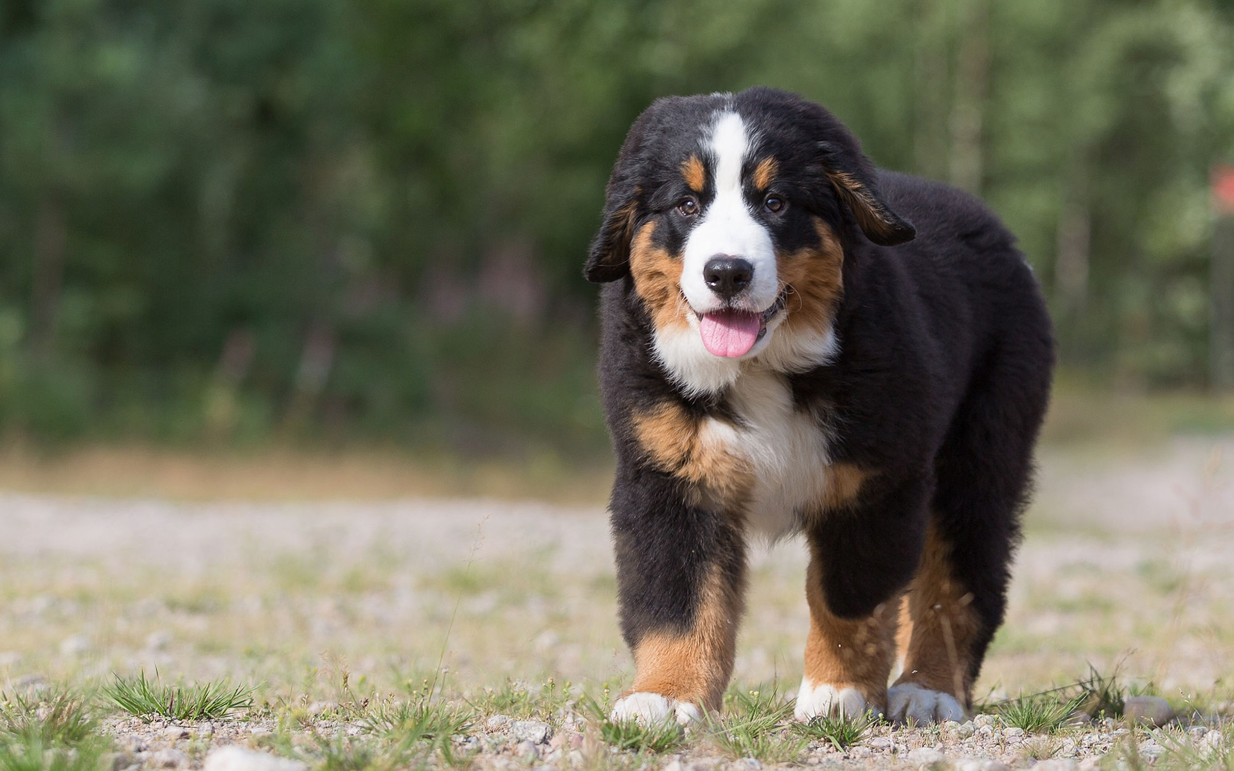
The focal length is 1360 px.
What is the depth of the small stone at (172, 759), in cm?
327.7
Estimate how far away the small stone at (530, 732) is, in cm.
369.9
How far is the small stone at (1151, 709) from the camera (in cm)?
435.9
